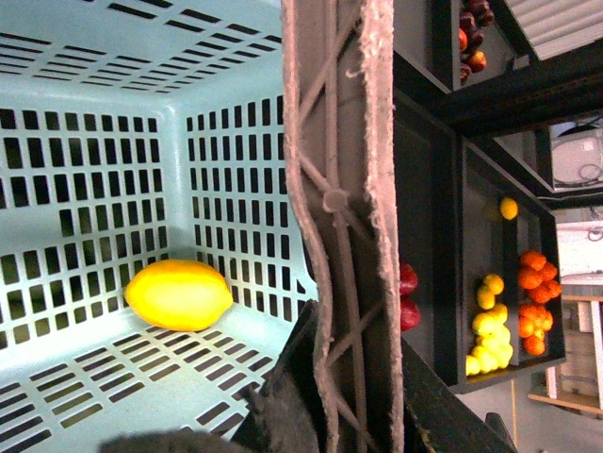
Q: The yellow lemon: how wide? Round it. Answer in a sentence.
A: The estimated width of the yellow lemon is 6 cm.
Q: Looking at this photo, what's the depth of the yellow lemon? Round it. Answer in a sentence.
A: The range from the camera to the yellow lemon is 31 cm.
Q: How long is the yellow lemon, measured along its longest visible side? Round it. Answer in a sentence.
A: In the real world, the longest dimension of the yellow lemon is about 9 cm.
